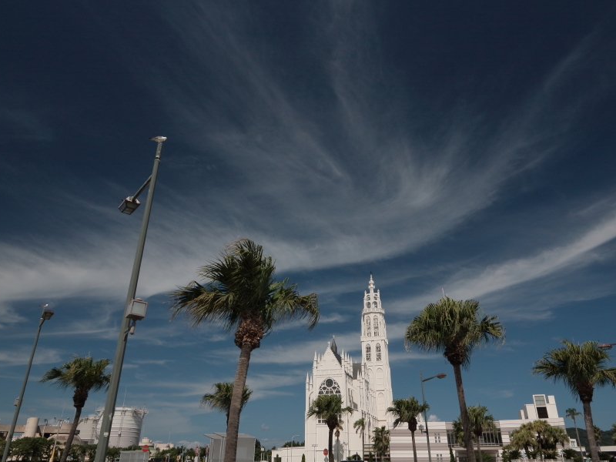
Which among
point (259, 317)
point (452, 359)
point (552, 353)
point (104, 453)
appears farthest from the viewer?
point (552, 353)

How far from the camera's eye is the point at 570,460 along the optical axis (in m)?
52.2

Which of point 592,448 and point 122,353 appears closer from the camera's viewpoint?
point 122,353

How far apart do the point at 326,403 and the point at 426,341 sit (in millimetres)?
30888

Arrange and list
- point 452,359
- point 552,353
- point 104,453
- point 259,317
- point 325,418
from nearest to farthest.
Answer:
1. point 104,453
2. point 259,317
3. point 452,359
4. point 552,353
5. point 325,418

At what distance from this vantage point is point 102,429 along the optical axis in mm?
9194

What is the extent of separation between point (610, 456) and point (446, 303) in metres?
65.2

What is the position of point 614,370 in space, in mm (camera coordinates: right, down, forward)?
(18609, 8526, 24634)

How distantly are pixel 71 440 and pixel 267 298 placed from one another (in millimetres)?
21452

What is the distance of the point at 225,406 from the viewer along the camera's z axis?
135 feet

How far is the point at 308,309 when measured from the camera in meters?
17.3

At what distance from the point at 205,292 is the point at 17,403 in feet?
46.1

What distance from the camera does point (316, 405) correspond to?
4914 centimetres

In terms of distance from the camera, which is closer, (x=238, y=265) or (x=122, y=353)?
(x=122, y=353)

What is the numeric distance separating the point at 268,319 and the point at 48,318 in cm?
1322

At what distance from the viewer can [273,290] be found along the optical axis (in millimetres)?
17133

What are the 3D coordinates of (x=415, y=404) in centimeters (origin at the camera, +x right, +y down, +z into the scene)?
(1312, 2129, 5043)

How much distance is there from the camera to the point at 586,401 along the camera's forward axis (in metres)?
25.3

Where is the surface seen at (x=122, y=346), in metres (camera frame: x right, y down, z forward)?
(-4.22, 2.67, 9.68)

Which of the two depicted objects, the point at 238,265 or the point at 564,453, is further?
the point at 564,453

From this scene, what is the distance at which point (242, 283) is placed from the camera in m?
16.3

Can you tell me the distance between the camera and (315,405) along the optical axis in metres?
49.6

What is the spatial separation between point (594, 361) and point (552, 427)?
1500 inches
